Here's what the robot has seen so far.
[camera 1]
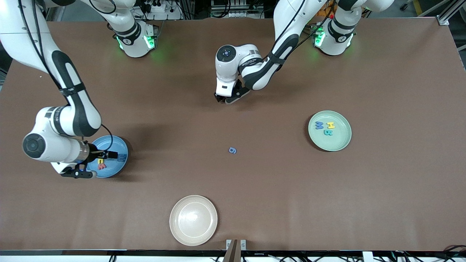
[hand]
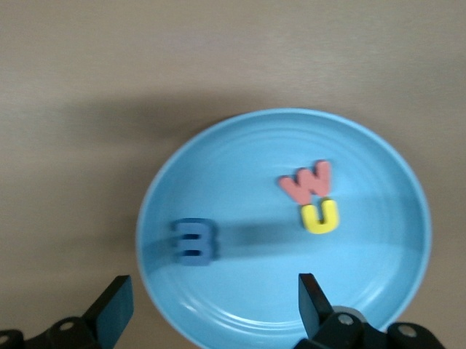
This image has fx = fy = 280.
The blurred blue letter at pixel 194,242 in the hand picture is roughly 2.6cm across.
